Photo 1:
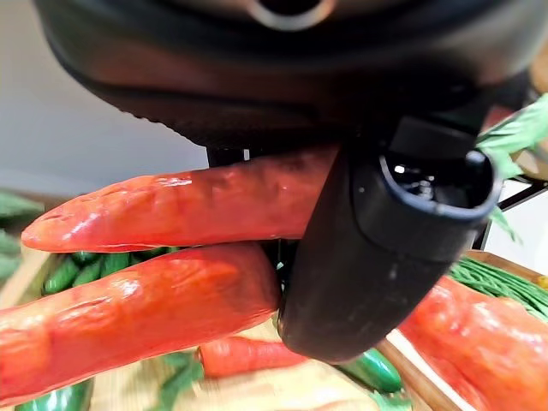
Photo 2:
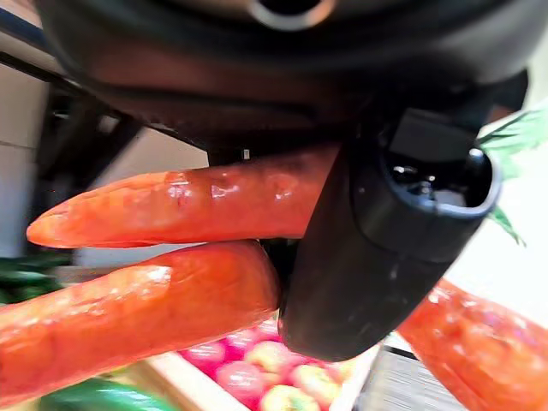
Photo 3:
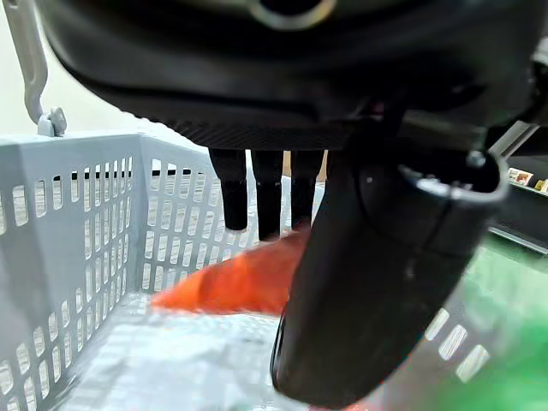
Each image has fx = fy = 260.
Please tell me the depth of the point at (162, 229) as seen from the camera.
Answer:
The point at (162, 229) sits about 30.2 centimeters away.
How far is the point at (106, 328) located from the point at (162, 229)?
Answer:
The distance is about 11.3 centimeters.
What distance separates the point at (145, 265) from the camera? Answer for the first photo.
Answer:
Estimated at 7.3 centimeters.
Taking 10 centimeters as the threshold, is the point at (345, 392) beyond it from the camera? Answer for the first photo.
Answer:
yes
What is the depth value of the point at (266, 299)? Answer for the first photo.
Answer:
It's 7.7 centimeters away.
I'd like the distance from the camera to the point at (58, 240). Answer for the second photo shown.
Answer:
I'd say 8.0 centimeters.
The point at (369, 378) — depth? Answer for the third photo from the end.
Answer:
About 29.2 centimeters.
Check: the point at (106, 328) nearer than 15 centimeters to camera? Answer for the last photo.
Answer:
no
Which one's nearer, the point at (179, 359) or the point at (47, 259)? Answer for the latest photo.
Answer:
I'd say the point at (47, 259).
